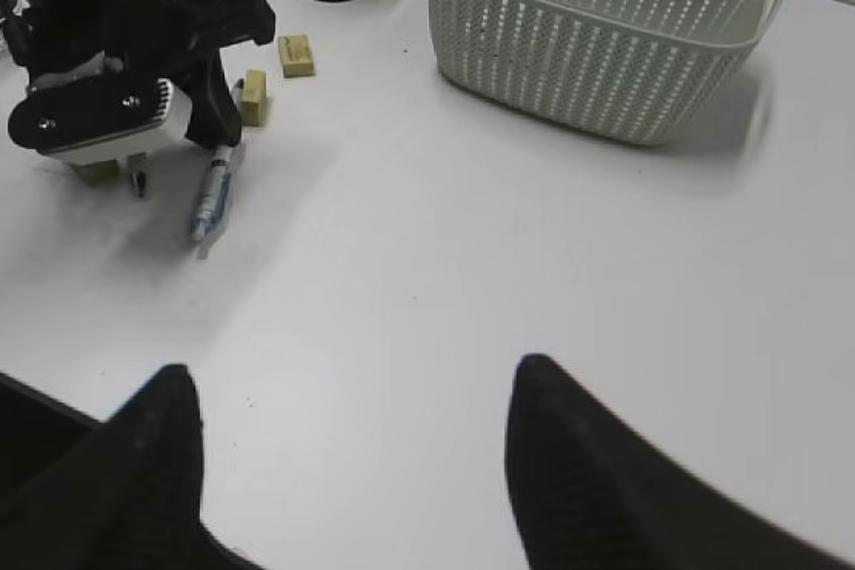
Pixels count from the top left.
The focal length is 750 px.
To reach the yellow eraser at (296, 49), which way would the basket at (597, 23) need to slide across the image, right or left? Return JSON.
=> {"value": "left"}
Hey, if I nudge the gripper 63 centimeters forward, are the fingertips going to end up past the basket at (597, 23)? Return JSON.
=> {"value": true}
In this image, which way should the gripper move vertically to get closer to the basket at (597, 23)? Answer up or down. Return JSON.
=> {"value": "up"}
